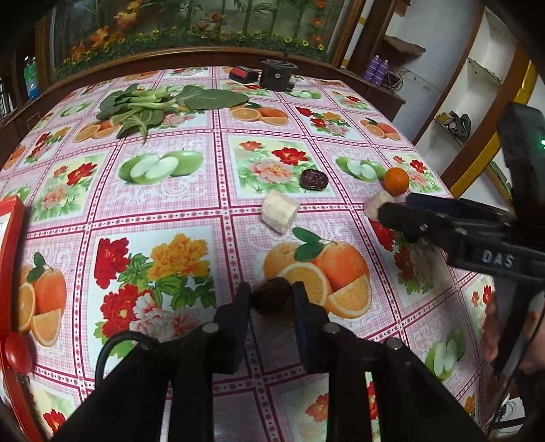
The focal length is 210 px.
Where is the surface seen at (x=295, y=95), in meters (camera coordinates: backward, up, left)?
(-0.355, 0.282, -0.051)

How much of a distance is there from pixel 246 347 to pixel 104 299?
10.1 centimetres

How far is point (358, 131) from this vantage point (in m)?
0.31

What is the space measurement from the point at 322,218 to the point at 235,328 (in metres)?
0.13

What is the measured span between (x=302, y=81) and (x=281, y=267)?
494 mm

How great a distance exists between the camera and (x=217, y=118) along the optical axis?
237mm

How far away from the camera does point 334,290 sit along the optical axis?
0.15m

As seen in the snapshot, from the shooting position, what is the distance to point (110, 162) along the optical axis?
16.5 centimetres

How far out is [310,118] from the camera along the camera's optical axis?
0.979 feet

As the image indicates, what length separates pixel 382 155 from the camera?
0.28m

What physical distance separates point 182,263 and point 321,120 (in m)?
0.30

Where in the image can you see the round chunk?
(374,203)

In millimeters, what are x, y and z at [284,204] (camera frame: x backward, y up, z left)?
(-145, 20, -10)

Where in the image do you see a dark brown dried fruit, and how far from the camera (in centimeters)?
(272, 295), 11.9 centimeters

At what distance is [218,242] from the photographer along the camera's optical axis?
0.15 meters

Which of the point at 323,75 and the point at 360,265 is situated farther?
the point at 323,75

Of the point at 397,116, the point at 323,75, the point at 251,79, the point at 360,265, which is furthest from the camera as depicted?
the point at 397,116

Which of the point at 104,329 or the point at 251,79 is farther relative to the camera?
the point at 251,79

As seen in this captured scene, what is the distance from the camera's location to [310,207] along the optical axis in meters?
0.18
